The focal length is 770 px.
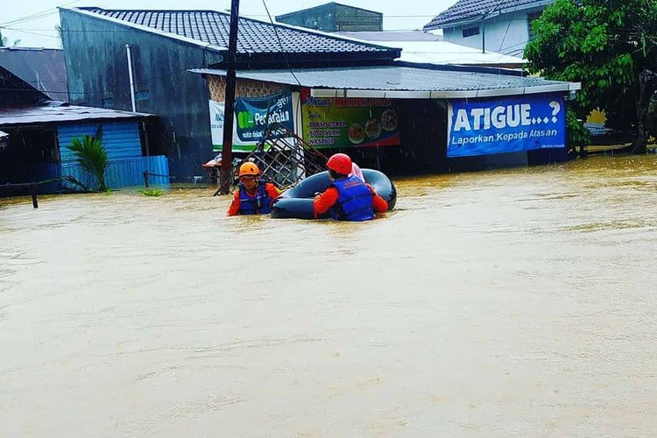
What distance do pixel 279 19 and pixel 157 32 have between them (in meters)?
15.8

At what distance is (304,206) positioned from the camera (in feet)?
33.2

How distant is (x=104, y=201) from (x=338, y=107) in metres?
5.34

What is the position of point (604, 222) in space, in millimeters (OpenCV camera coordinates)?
(2856, 32, 8000)

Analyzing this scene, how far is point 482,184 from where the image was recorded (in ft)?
44.4

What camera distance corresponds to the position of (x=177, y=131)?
21.0 m

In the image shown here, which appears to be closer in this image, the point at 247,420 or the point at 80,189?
the point at 247,420

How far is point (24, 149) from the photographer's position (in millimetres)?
22828

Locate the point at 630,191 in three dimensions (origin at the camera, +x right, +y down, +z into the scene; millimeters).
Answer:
(4158, -380, 10633)

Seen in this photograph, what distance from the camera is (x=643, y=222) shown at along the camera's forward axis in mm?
7719

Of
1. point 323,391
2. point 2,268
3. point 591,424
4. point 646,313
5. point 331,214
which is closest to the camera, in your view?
point 591,424

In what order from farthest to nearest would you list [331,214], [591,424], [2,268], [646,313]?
[331,214], [2,268], [646,313], [591,424]

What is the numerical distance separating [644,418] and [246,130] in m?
14.6

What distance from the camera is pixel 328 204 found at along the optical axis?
32.2ft

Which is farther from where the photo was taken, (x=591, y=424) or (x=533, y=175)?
(x=533, y=175)

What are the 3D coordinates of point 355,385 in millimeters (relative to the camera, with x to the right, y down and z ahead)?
(126, 789, 3648)

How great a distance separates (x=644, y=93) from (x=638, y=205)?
10582mm

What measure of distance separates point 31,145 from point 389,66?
35.6 ft

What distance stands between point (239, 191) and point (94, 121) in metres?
11.5

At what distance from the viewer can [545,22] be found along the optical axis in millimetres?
18969

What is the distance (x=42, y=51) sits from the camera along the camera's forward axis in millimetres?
30859

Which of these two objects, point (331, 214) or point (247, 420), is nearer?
point (247, 420)

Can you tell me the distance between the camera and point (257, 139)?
16750 mm
